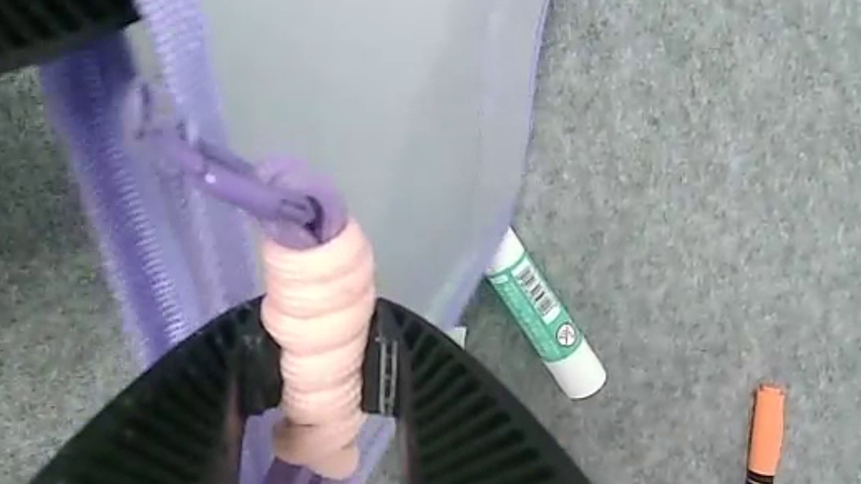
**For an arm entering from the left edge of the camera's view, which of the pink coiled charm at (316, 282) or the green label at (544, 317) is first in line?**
the pink coiled charm

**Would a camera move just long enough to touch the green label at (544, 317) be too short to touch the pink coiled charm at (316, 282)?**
no

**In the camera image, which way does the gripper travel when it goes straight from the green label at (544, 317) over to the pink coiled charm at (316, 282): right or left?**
left

